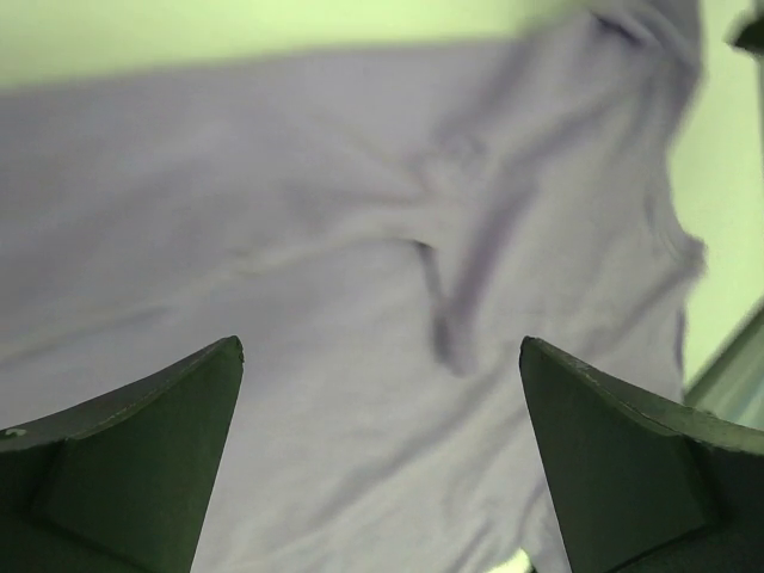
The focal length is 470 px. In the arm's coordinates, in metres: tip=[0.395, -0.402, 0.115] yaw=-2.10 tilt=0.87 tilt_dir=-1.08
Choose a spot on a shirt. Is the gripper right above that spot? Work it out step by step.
Shirt: at (358, 215)
Going straight down, the gripper lands at: (277, 300)
Offset right in the picture ≈ 0.042 m
Offset up in the picture ≈ 0.041 m
Picture right, in the arm's axes = (cos(yaw), sin(yaw)) = (cos(-2.10), sin(-2.10)) = (-0.505, -0.863)
Picture up, in the arm's axes = (-sin(yaw), cos(yaw)) = (0.863, -0.505)
Move = offset right * picture right + offset up * picture up = 0.042 * (-0.505, -0.863) + 0.041 * (0.863, -0.505) = (0.014, -0.057) m
Goal = tip + move = (0.395, -0.402) + (0.014, -0.057) = (0.409, -0.459) m
Distance to move = sqrt(0.014^2 + (-0.057)^2) = 0.059 m
Lined up (within 0.02 m)? 0.059 >= 0.02, so no
